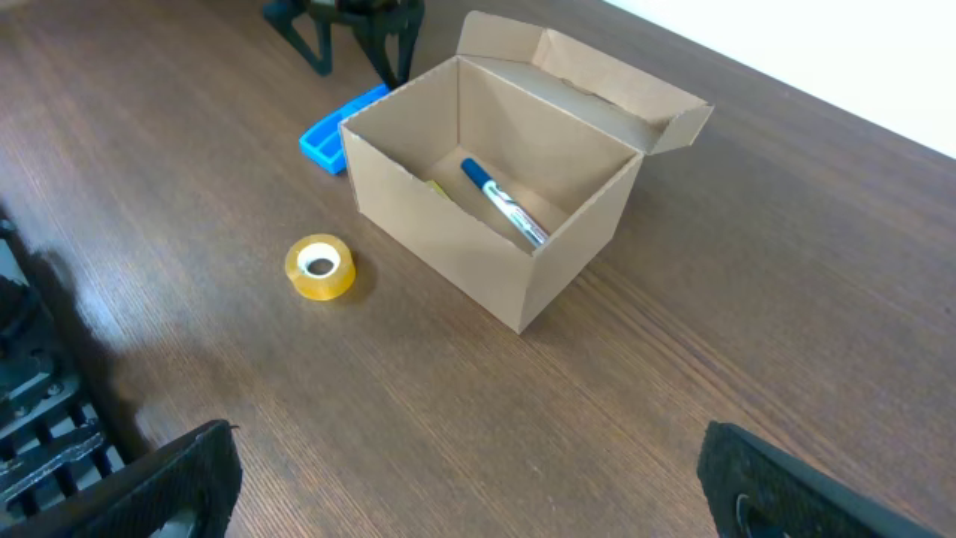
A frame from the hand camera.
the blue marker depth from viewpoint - 44.9cm
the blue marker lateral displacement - 2.7cm right
